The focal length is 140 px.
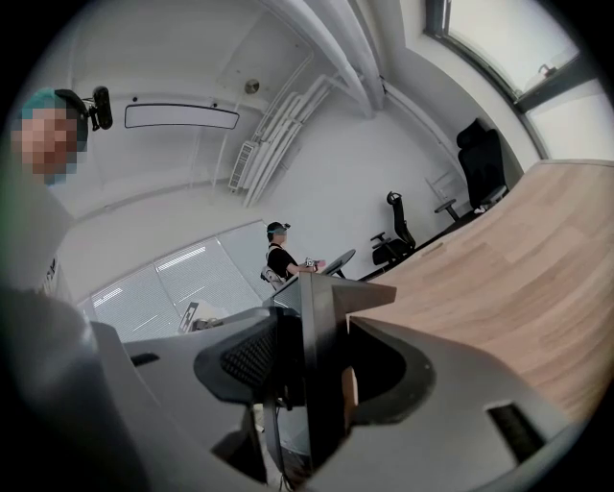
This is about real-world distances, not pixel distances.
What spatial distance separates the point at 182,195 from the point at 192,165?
2.170 ft

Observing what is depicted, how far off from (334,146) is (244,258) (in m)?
2.42

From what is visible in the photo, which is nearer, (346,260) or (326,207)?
(346,260)

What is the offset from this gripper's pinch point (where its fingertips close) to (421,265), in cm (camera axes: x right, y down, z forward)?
(46.6, 2.6, 39.5)

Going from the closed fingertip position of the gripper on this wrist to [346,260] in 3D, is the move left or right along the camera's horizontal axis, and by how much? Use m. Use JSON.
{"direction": "right", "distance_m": 0.495}

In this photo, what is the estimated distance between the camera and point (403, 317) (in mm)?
367

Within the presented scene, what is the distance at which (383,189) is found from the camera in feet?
6.30

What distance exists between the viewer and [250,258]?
2480 millimetres

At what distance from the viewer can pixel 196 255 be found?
194.5cm

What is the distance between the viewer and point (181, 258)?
5.850 feet

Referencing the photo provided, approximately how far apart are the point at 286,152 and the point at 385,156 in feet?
5.89

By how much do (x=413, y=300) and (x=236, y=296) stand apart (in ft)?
7.41

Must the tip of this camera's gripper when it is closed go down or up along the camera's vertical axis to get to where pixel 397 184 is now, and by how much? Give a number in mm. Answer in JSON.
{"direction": "up", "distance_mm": 938}

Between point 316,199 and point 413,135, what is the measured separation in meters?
1.82

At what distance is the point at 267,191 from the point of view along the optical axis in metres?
3.05

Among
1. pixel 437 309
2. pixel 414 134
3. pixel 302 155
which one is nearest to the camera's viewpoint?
pixel 437 309

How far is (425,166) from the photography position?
150.1cm

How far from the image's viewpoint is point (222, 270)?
2.08 metres

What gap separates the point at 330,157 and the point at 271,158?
1.02 m

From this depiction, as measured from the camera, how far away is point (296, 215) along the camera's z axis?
2822 millimetres

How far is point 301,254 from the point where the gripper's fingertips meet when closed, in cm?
293.5

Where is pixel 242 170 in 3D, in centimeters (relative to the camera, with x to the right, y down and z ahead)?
(-111.9, -127.5, 216.9)

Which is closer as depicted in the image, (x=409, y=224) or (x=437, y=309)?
(x=437, y=309)

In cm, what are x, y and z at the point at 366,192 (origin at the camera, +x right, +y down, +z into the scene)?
(87.8, -81.8, 206.6)

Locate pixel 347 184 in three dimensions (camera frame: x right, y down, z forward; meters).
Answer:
(0.622, -0.985, 2.162)

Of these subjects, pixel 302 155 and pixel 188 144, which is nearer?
pixel 188 144

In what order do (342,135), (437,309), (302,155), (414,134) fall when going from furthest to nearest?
(302,155)
(342,135)
(414,134)
(437,309)
